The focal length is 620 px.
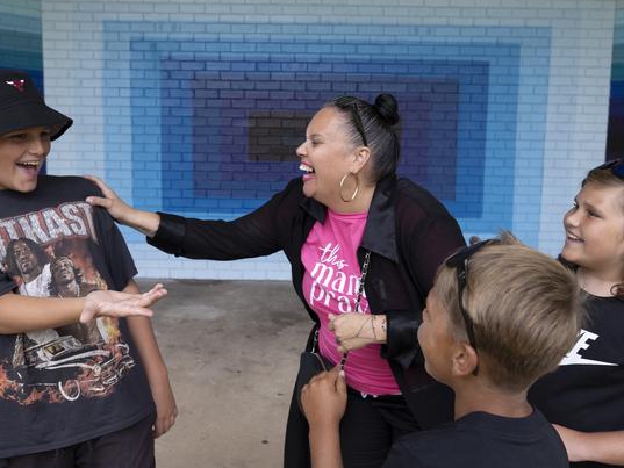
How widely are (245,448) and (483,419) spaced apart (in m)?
2.33

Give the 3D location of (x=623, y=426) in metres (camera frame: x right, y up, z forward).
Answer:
(0.72, -0.45, 1.42)

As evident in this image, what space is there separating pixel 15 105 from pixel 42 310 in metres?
0.53

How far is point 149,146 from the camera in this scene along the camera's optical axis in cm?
665

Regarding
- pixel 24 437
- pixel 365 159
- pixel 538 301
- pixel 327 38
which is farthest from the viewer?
pixel 327 38

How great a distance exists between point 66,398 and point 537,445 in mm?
1142

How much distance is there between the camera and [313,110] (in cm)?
668

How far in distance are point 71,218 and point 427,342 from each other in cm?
105

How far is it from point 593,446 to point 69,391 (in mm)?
1270

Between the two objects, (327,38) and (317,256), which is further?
(327,38)

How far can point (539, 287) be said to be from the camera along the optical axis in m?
1.07

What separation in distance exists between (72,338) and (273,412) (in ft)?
7.17

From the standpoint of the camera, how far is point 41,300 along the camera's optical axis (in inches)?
58.3

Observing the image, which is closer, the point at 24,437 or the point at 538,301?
the point at 538,301

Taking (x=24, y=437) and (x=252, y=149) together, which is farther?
(x=252, y=149)

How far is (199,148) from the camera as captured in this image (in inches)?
263

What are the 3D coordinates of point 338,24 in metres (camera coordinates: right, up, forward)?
(0.28, 2.20, 6.49)

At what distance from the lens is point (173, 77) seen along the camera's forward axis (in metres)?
6.56

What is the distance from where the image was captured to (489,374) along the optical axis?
1126mm

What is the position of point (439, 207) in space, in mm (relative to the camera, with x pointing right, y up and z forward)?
(378, 79, 1824)

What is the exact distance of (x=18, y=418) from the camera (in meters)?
1.53

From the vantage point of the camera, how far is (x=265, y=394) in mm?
3891

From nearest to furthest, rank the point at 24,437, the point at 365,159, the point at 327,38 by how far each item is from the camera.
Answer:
1. the point at 24,437
2. the point at 365,159
3. the point at 327,38
